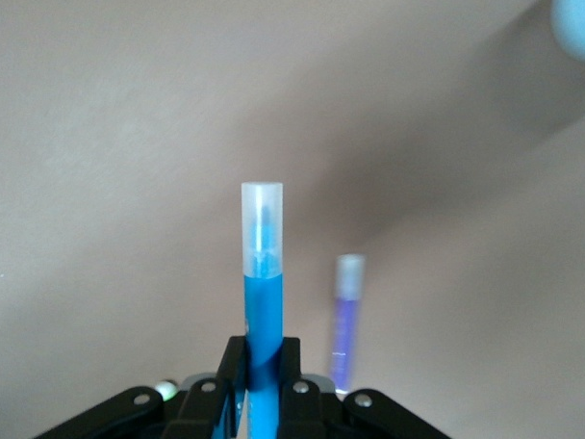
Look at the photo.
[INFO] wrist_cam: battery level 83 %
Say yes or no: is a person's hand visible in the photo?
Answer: No, no hand is visible.
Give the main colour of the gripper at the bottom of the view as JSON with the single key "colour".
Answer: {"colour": "black"}
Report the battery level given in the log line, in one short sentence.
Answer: The battery level is 83 %.
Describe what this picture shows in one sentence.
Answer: A blue marker with a translucent cap stands between the jaws of a black gripper, with a blurry purple marker behind it against a plain pale surface.
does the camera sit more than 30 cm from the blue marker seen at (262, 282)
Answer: no
